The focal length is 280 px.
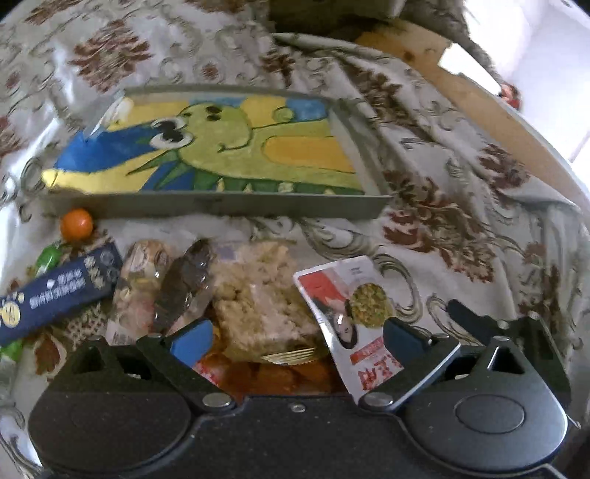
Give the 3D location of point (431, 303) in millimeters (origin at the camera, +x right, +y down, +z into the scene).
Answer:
(134, 50, 253)

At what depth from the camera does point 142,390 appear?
0.057m

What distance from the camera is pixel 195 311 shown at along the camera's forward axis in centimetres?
16.4

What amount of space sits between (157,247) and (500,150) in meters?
0.476

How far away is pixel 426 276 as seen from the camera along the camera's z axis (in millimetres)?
262

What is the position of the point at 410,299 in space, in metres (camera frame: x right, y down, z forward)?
(0.109, 0.045, 0.252)

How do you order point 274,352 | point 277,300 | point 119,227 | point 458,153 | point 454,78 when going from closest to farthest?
point 274,352
point 277,300
point 119,227
point 458,153
point 454,78

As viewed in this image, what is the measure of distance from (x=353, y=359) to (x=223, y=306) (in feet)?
0.314

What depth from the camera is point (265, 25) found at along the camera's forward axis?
584 millimetres

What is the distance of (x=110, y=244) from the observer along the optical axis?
0.191 m

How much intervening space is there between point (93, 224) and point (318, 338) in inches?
8.83

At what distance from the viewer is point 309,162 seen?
33.6cm

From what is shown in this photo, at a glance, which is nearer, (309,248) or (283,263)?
(283,263)

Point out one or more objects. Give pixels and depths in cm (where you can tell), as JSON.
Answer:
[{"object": "orange ball", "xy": [76, 223], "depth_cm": 18.6}, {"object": "dark blue bar", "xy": [55, 291]}, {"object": "clear wrapped snack", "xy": [184, 284]}, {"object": "grey tray", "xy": [221, 206], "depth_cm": 23.5}, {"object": "pale rice-cake pack", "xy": [254, 295], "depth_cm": 18.3}]

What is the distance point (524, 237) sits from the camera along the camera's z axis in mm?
274

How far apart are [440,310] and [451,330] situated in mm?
25

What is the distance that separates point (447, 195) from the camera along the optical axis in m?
0.317
